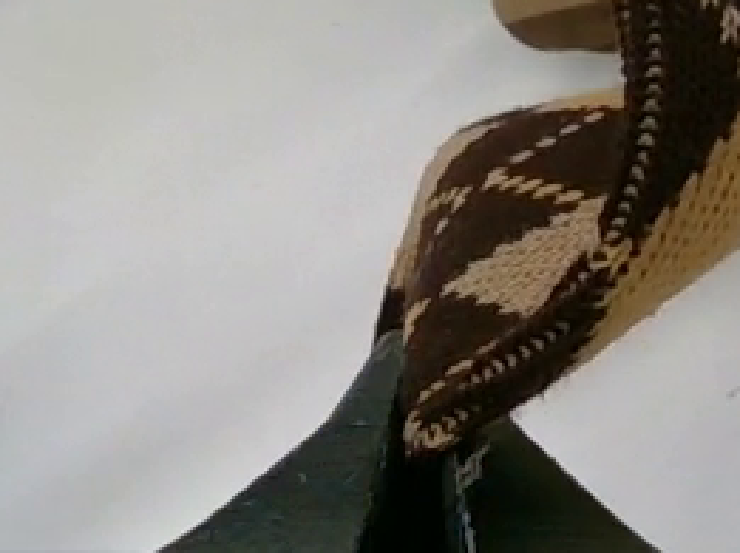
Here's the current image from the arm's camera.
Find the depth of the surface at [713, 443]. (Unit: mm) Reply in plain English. From where the picture was taken, the surface at [713, 443] is about 301mm away.
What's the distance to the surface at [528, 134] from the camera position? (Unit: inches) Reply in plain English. From where the picture was taken, the surface at [528, 134] is about 5.7in away.
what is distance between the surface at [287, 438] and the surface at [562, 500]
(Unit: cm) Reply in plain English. Taking depth into account, the surface at [287, 438] and the surface at [562, 500] are 25.5cm apart.
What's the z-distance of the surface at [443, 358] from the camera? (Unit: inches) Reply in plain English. In camera coordinates, the surface at [443, 358] has a depth of 4.4in.
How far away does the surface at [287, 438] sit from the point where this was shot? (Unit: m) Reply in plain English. The surface at [287, 438] is at a depth of 0.342m.
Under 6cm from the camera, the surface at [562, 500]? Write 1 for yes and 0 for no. 0
